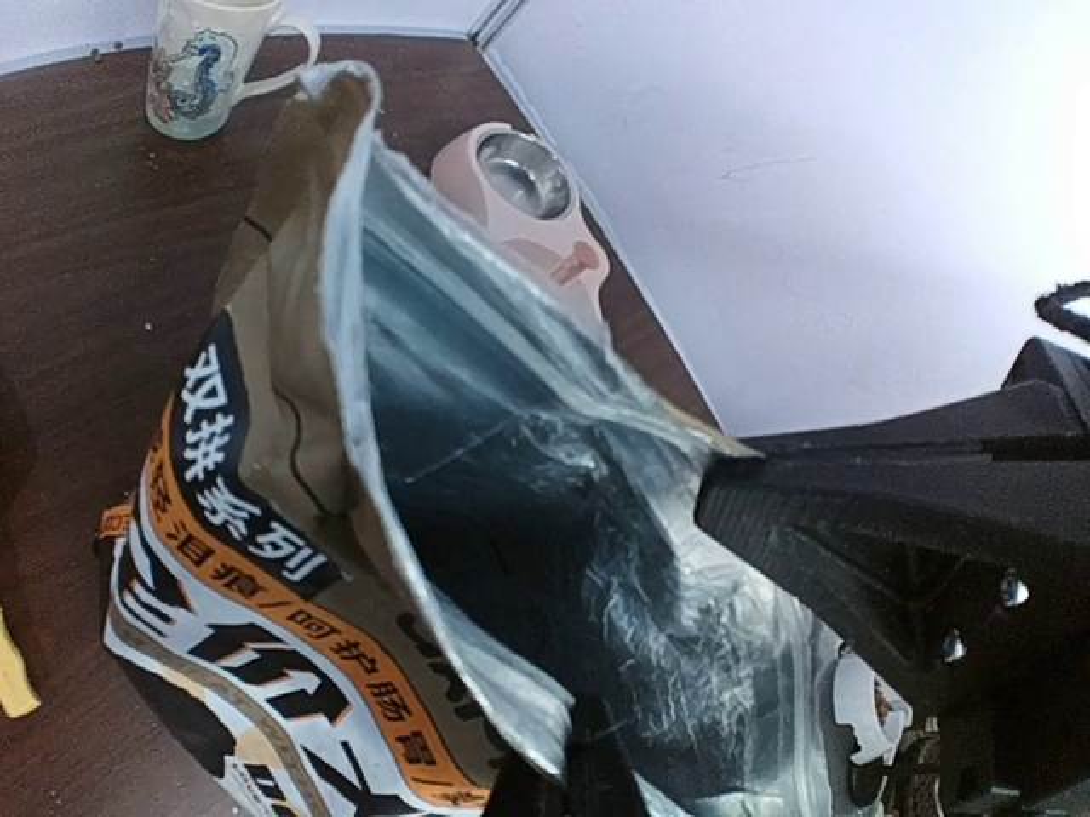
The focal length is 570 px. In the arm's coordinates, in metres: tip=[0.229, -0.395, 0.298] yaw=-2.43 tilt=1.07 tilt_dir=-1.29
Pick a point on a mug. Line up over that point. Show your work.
Mug: at (206, 46)
Spot straight below the gripper: (273, 687)
Offset right in the image ≈ -0.185 m
Offset up in the image ≈ 0.361 m
Image right, in the arm's axes = (cos(yaw), sin(yaw)) = (cos(-2.43), sin(-2.43)) = (-0.757, -0.653)
Image up, in the arm's axes = (-sin(yaw), cos(yaw)) = (0.653, -0.757)
Move = offset right * image right + offset up * image up = -0.185 * (-0.757, -0.653) + 0.361 * (0.653, -0.757) = (0.376, -0.152) m
New position = tip + move = (0.229, -0.395) + (0.376, -0.152) = (0.605, -0.547) m
Distance to move = sqrt(0.376^2 + (-0.152)^2) = 0.406 m
Lined up before the move (within 0.02 m)? 0.406 >= 0.02, so no
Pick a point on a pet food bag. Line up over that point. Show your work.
Pet food bag: at (436, 502)
Spot straight below the gripper: (273, 687)
Offset right in the image ≈ -0.018 m (measured in the arm's xy plane; from this camera angle, the point appears right of the landing spot)
Offset up in the image ≈ 0.045 m
Image right, in the arm's axes = (cos(yaw), sin(yaw)) = (cos(-2.43), sin(-2.43)) = (-0.757, -0.653)
Image up, in the arm's axes = (-sin(yaw), cos(yaw)) = (0.653, -0.757)
Move = offset right * image right + offset up * image up = -0.018 * (-0.757, -0.653) + 0.045 * (0.653, -0.757) = (0.043, -0.022) m
New position = tip + move = (0.229, -0.395) + (0.043, -0.022) = (0.272, -0.417) m
Distance to move = sqrt(0.043^2 + (-0.022)^2) = 0.048 m
Lined up before the move (within 0.02 m)? 0.048 >= 0.02, so no
